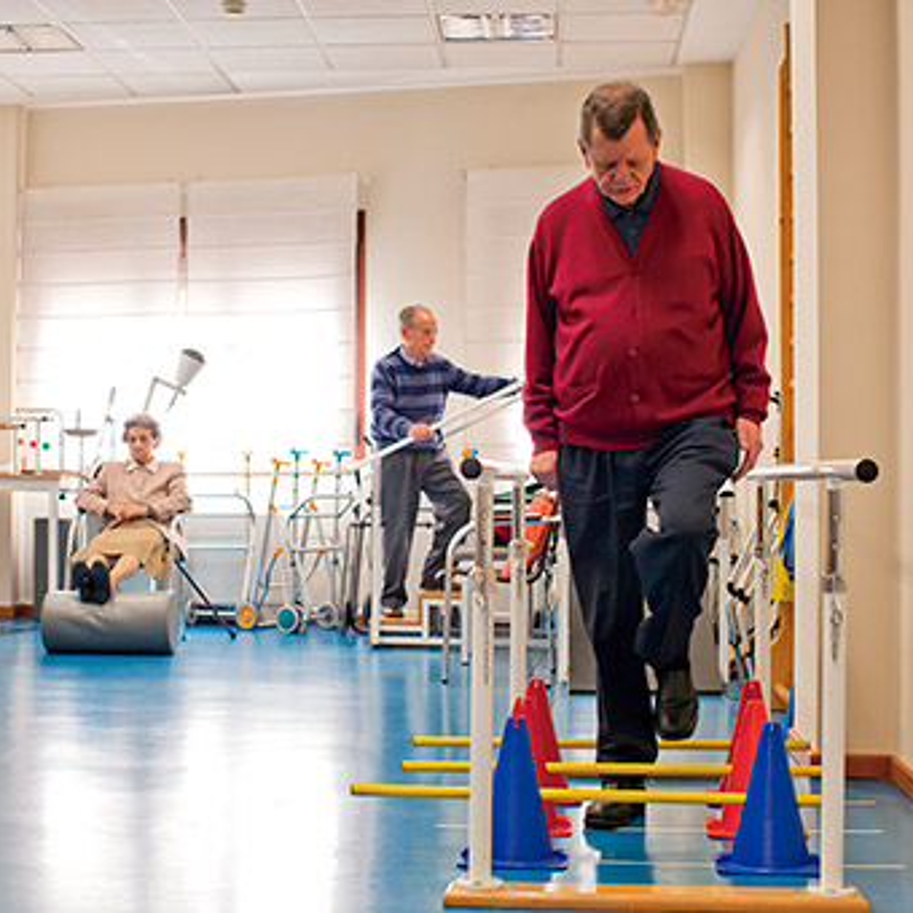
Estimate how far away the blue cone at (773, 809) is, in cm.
269.7
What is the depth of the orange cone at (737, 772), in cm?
304.1
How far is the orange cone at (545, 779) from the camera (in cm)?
311.6
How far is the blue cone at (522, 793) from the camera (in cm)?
276.4
